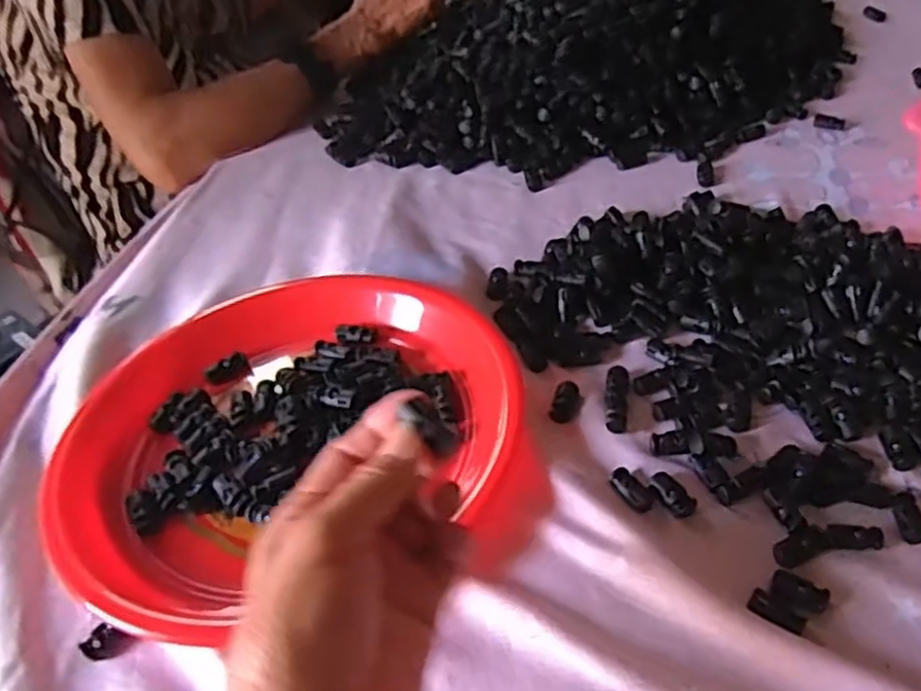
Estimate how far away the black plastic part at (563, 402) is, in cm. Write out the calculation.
Edge pixels: (566, 380), (566, 424)
Actual span ≈ 2.7 cm
Span in pixels = 424 - 380 = 44 px
Focal length ≈ 720 px
Distance from the camera = focal length * actual span / span in pixels = 720 * 2.7 / 44 = 44.2 cm
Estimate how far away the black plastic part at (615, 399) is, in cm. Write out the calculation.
Edge pixels: (619, 365), (614, 434)
Actual span ≈ 4.3 cm
Span in pixels = sqrt((619 - 614)^2 + (434 - 365)^2) = 69 px
Distance from the camera = focal length * actual span / span in pixels = 720 * 4.3 / 69 = 44.9 cm
